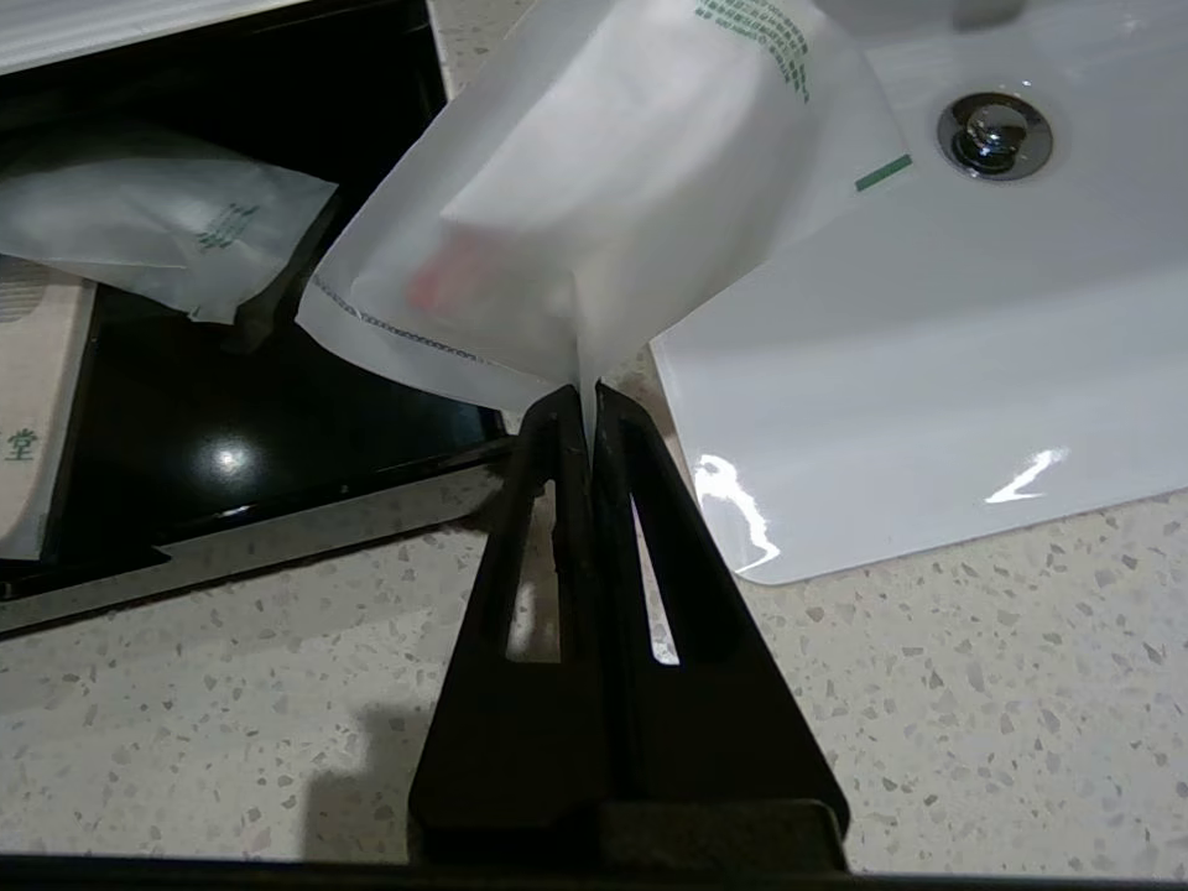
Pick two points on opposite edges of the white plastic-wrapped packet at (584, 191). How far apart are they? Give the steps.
True size ≈ 5.4 cm
Endpoints: (480, 70), (689, 313)
Size in pixels = sqrt((689 - 480)^2 + (313 - 70)^2) = 321 px
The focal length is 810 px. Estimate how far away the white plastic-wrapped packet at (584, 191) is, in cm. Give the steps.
Distance = focal length * true size / size in pixels = 810 * 5.4 / 321 = 13.6 cm
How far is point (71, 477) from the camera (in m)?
0.23
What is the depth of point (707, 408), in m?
0.37
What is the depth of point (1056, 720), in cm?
19.4
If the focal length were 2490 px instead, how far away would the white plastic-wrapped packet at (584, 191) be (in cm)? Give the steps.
Distance = focal length * true size / size in pixels = 2490 * 5.4 / 321 = 41.9 cm
